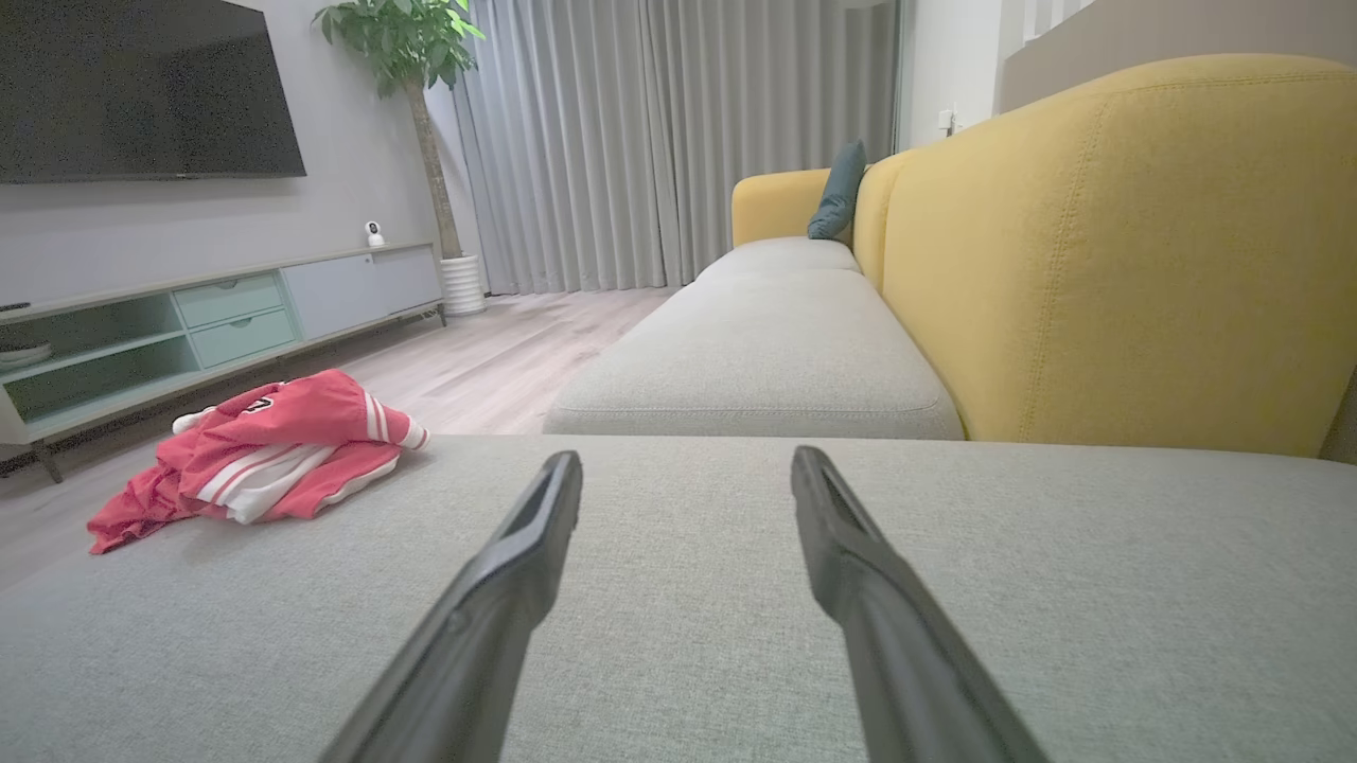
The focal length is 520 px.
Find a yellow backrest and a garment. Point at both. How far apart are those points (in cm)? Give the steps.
Yellow backrest: at (1114, 271), depth ≈ 46.1 cm
Garment: at (280, 451), depth ≈ 42.4 cm
Offset in the image plane ≈ 74.1 cm
Depth offset = 46.1 - 42.4 = 3.7 cm
Distance = sqrt(offset in the image plane^2 + depth offset^2) = sqrt(74.1^2 + 3.7^2) = 74.2 cm
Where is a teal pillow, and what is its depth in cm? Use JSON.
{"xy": [831, 218], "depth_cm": 227.1}
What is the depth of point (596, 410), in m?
0.708
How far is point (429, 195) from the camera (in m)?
3.536
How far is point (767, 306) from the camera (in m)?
1.037
